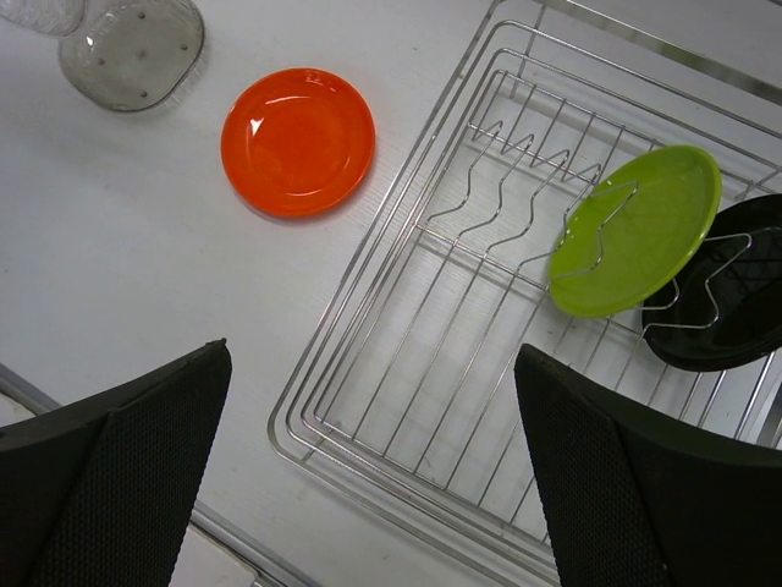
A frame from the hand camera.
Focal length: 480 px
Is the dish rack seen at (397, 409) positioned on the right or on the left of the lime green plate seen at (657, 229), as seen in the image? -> Left
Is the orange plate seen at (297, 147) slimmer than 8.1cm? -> No
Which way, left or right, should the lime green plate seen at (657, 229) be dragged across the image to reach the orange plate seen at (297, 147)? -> Left
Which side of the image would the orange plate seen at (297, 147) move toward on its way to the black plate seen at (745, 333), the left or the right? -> Right
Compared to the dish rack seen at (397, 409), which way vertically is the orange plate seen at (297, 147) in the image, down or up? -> Up
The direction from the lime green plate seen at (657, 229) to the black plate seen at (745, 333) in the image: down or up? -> Down
